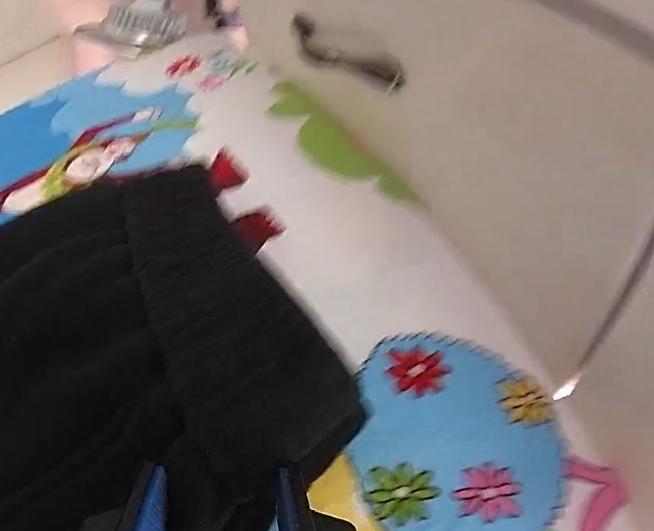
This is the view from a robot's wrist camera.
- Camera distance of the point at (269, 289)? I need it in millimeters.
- approximately 180 millimeters
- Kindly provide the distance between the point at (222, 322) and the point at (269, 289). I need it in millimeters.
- approximately 23 millimeters
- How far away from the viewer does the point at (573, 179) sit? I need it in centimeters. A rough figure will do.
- approximately 15 centimeters
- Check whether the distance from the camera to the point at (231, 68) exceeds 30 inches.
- no
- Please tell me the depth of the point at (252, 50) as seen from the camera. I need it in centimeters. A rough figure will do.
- approximately 43 centimeters
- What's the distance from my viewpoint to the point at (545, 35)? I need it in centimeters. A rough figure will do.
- approximately 13 centimeters
